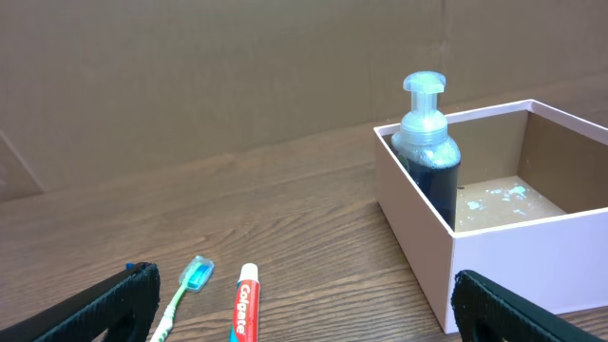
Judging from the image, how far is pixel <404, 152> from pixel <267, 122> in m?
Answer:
Around 0.352 m.
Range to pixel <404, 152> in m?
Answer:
Estimated at 0.296 m.
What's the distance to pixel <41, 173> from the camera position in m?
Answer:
Maybe 0.569 m.
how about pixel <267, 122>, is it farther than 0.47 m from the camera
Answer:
Yes
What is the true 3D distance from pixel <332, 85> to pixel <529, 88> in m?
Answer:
~0.425 m
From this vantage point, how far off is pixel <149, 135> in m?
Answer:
Depth: 0.568 m.
